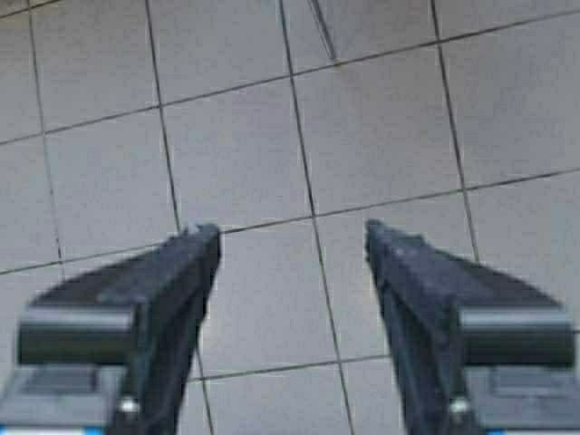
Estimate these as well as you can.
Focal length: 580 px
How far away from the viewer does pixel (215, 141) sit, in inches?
~47.0 in
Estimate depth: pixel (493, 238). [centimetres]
~111.2 cm
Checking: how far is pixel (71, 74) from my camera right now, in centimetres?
~124.3 cm
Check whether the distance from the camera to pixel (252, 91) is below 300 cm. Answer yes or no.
Yes
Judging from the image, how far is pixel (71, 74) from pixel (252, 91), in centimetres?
~40.3 cm
